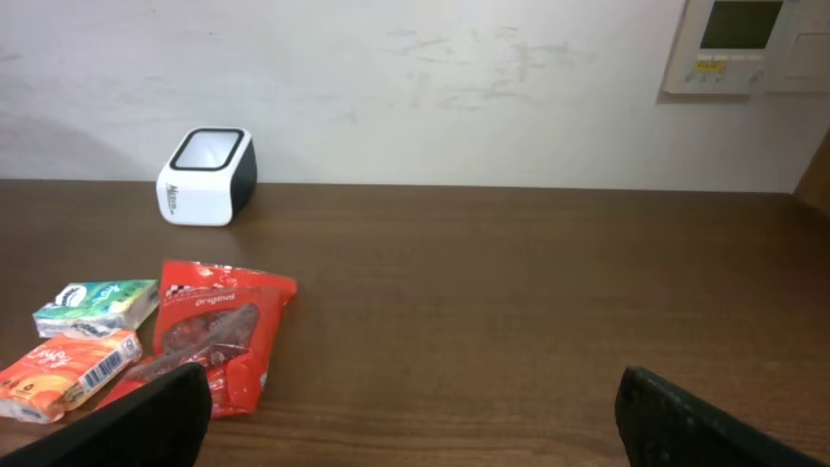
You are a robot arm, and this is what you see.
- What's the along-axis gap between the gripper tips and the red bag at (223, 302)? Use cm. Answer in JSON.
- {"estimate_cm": 20.5}
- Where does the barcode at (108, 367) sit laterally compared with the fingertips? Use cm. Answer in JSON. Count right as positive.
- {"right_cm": -21.3}
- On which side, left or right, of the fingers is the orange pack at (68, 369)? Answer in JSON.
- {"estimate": "left"}
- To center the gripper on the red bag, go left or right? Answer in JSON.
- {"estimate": "left"}
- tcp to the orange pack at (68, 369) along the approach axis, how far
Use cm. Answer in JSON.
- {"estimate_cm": 14.0}
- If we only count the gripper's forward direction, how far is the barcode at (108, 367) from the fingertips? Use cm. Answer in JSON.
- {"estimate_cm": 15.3}
